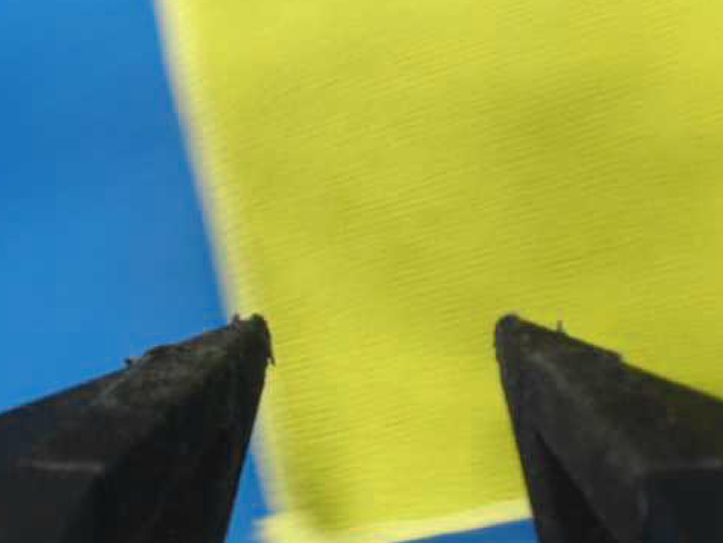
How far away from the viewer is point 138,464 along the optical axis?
0.324 ft

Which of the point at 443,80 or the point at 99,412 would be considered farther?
the point at 443,80

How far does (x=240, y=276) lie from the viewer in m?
0.238

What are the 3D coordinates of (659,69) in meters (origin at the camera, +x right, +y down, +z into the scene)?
(0.066, -0.045, 0.220)

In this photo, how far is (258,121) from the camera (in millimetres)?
242

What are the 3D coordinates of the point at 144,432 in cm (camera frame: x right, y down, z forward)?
(-2.2, 1.6, 10.0)

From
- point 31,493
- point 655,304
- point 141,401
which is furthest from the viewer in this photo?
point 655,304

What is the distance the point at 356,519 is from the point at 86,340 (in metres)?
0.082

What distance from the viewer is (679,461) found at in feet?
0.285

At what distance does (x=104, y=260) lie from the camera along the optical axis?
0.824 feet

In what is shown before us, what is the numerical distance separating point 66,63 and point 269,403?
10.7cm

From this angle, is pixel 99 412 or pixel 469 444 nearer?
pixel 99 412

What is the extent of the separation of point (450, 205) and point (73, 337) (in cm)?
10.0

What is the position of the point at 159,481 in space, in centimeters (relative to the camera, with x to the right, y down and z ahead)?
(-2.2, 2.2, 10.6)

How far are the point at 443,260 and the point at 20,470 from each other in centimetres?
14.9

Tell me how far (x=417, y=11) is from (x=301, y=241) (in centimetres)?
6.1

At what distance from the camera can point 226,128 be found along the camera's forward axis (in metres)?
0.244

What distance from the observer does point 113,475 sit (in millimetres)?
92

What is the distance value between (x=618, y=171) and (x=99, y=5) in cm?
14.3

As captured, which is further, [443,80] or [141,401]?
[443,80]

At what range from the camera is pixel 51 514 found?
0.265 feet

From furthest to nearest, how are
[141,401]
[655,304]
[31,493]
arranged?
[655,304] → [141,401] → [31,493]

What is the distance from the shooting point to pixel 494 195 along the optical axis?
0.226m
